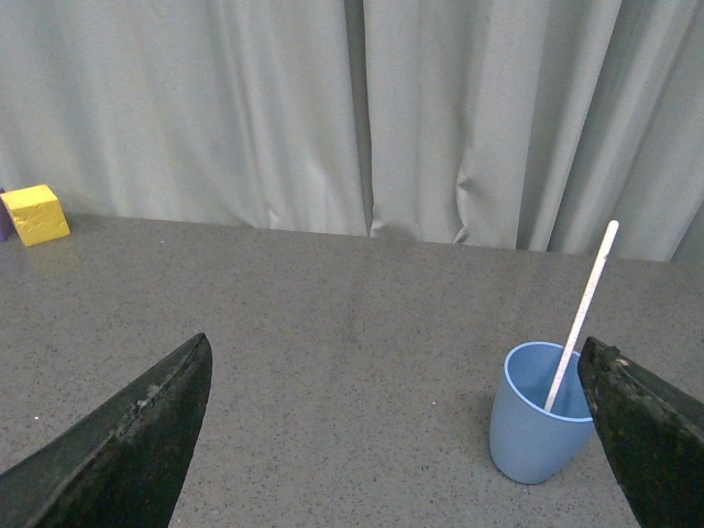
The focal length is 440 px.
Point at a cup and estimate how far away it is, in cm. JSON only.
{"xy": [536, 418], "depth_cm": 30.9}
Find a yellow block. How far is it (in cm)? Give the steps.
Position in the image: (35, 215)
Endpoints: (26, 188), (46, 241)
Size in the image = √((46 - 26)² + (241 - 188)²) = 57 px
Physical size ≈ 8.1 cm
Distance = focal length · physical size / size in the image = 440 · 8.1 / 57 = 62.5 cm
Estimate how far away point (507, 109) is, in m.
0.58
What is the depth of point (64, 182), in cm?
68.1
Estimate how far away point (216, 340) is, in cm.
49.0
